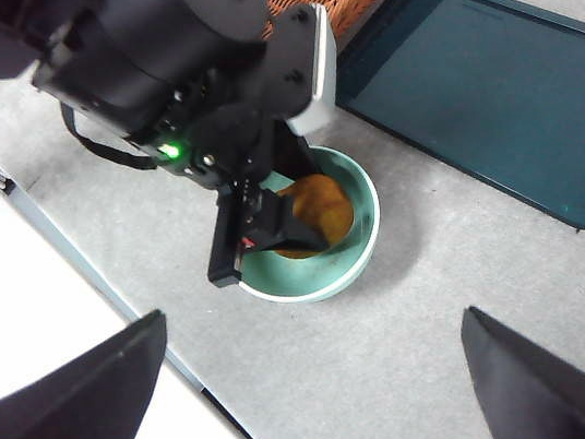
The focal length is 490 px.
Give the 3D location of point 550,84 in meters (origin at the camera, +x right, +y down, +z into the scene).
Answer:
(0.205, -0.107, 0.381)

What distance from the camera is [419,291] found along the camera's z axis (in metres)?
0.354

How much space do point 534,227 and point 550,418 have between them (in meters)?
0.294

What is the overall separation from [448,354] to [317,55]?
21.8 cm

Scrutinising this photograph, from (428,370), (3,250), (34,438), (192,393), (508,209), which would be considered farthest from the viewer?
(3,250)

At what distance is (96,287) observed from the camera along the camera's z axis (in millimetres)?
447

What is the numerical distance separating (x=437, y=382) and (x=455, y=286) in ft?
0.219

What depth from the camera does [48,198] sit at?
50.3cm

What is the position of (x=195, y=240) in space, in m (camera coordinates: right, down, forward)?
(-0.083, 0.018, 0.430)

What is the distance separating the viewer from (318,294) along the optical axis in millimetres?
305

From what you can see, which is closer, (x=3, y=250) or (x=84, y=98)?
(x=84, y=98)

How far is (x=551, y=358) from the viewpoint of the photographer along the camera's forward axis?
0.302ft

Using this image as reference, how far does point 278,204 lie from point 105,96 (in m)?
0.118

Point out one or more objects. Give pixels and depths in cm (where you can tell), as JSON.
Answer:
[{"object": "bowl", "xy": [359, 241]}, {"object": "tray", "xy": [480, 89], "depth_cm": 39.8}, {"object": "golden oval fruit", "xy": [315, 211], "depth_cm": 33.2}]

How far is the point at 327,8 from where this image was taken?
1.336 feet

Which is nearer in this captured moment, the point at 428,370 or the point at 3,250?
the point at 428,370

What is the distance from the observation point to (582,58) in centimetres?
38.1

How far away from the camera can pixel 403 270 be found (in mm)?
363
